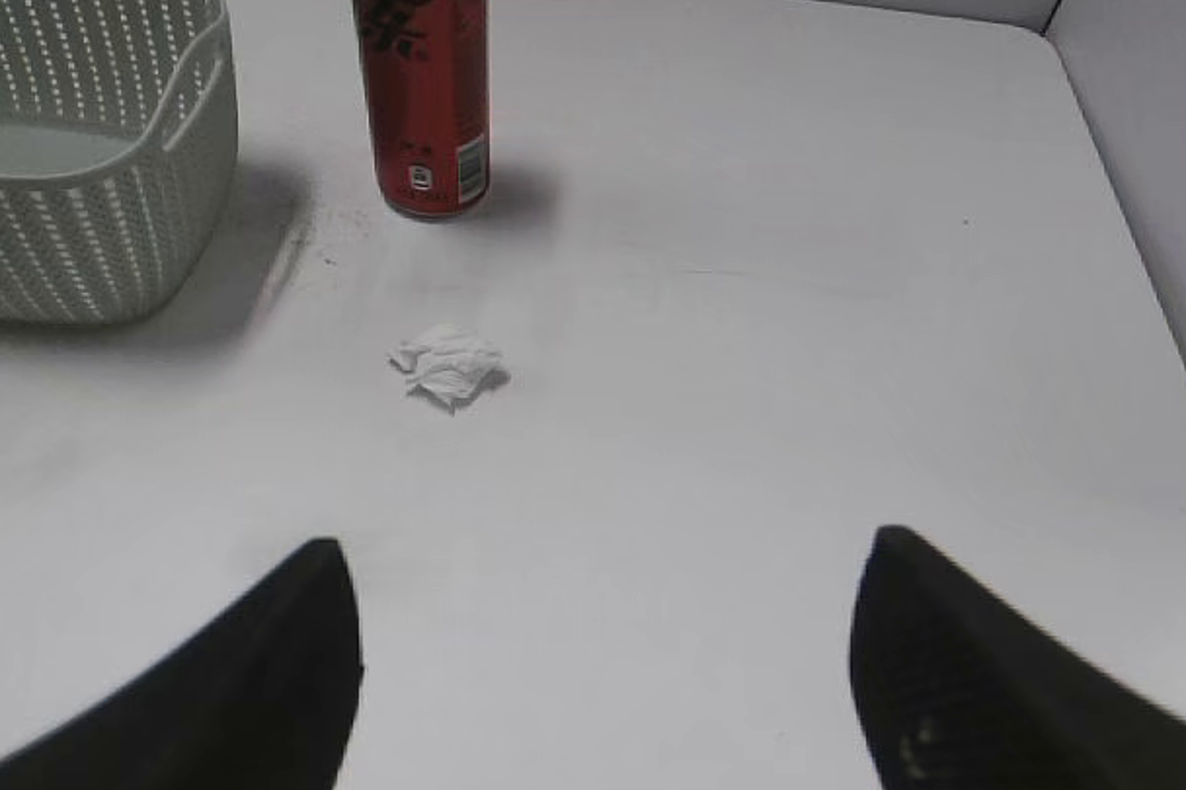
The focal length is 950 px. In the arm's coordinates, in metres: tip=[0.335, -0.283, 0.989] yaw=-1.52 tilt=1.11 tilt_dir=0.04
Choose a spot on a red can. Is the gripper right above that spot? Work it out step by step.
Red can: pixel (420, 98)
Where the gripper would land: below the picture
Offset right in the picture ≈ -0.074 m
Offset up in the picture ≈ 0.310 m
Picture right, in the arm's axes = (cos(yaw), sin(yaw)) = (cos(-1.52), sin(-1.52)) = (0.051, -0.999)
Picture up, in the arm's axes = (-sin(yaw), cos(yaw)) = (0.999, 0.051)
Move = offset right × picture right + offset up × picture up = -0.074 × (0.051, -0.999) + 0.310 × (0.999, 0.051) = (0.306, 0.090) m
New position = tip + move = (0.335, -0.283) + (0.306, 0.090) = (0.641, -0.193) m
Length of the move = √(0.306² + 0.090²) = 0.319 m
Lined up (within 0.02 m)? 0.319 ≥ 0.02, so no
